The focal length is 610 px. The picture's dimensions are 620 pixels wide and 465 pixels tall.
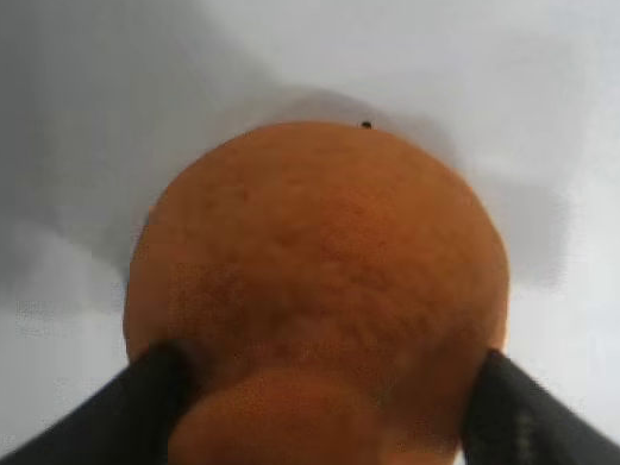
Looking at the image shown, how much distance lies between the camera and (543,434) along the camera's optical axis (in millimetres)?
86

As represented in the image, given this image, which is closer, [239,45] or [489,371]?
[489,371]

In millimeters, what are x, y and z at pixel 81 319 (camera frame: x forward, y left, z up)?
(168, 62, -24)

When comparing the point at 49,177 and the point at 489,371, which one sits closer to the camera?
the point at 489,371

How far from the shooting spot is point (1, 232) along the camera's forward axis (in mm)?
163

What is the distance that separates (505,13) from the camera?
0.445ft

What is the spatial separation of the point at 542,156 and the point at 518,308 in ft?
0.128

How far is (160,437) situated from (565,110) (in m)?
0.111

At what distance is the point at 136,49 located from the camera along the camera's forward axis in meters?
0.146

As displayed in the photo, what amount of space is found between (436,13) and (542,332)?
0.272 feet

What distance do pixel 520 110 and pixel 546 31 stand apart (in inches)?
0.70

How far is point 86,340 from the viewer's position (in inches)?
6.67

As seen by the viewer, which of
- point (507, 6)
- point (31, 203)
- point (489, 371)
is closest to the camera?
point (489, 371)

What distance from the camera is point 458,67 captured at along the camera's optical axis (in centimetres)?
14.0

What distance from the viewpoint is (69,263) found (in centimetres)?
16.4

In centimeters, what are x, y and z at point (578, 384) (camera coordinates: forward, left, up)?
(15.8, -7.0, -4.0)

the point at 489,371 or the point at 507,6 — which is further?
the point at 507,6

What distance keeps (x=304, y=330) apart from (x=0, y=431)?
4.91 inches

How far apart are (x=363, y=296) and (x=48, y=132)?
0.096 metres

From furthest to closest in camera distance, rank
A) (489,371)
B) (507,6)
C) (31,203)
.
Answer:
(31,203), (507,6), (489,371)

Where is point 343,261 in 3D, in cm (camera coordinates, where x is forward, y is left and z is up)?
(10.8, -0.6, -0.5)

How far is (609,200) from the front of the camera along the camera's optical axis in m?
0.144

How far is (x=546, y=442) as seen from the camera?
84 millimetres
